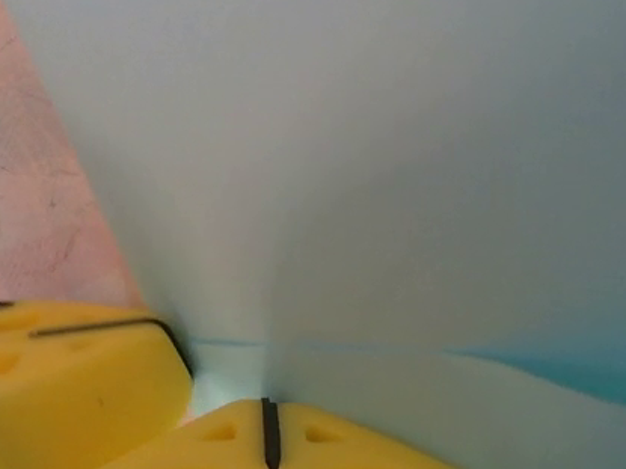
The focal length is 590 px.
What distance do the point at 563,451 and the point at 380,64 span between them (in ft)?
0.142

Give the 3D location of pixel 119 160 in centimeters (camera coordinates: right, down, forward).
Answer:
(-3.3, -1.2, 9.7)

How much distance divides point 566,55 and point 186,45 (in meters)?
0.048

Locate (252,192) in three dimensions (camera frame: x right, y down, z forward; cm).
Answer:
(-0.8, -0.6, 8.0)

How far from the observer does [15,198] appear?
0.428ft

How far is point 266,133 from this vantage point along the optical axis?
7.4cm

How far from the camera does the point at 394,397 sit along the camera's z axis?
0.076 meters

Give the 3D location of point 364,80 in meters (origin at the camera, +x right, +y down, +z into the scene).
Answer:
(0.005, -0.016, 0.063)

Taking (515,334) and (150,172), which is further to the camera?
(150,172)

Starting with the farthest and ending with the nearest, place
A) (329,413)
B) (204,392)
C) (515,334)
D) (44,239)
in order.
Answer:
(44,239) > (204,392) > (329,413) > (515,334)

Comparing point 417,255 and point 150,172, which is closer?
point 417,255

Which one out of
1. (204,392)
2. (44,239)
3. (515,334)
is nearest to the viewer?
(515,334)

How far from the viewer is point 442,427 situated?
0.237ft

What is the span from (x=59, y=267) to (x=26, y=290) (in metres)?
0.025

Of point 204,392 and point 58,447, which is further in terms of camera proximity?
point 204,392

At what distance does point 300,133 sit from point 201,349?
0.049m

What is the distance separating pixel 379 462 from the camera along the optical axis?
7.2 cm

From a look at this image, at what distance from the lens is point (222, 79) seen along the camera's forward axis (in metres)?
0.076

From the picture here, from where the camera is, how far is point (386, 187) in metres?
0.066

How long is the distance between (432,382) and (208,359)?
4.5cm

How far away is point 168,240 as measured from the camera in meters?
0.097

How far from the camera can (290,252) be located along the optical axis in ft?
0.262
